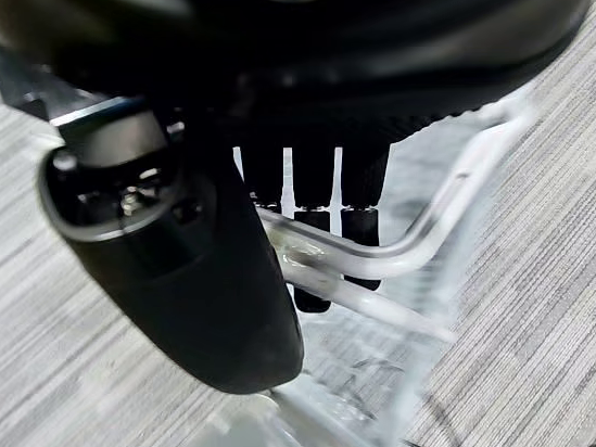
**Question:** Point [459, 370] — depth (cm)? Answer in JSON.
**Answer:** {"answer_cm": 55.7}

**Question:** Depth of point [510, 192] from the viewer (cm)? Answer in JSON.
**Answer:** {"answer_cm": 69.7}

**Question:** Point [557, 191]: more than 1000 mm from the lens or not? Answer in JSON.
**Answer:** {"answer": false}

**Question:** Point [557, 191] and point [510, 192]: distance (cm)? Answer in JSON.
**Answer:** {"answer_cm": 9.1}

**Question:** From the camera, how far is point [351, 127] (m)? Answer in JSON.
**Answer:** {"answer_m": 0.067}

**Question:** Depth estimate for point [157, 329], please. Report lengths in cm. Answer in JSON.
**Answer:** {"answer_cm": 6.6}

